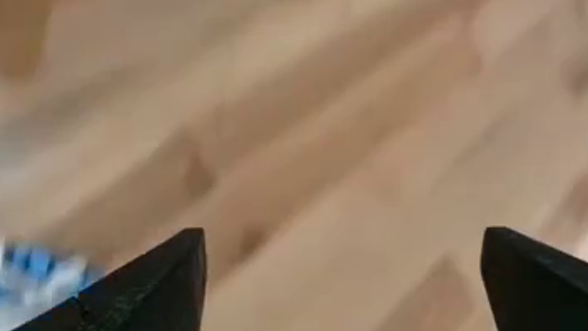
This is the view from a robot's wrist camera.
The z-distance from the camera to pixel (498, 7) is 0.476 m.
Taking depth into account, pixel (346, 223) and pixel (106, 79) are 0.169 m apart.
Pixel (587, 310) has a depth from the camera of 0.074 m.
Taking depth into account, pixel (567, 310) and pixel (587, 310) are 0.005 m apart.
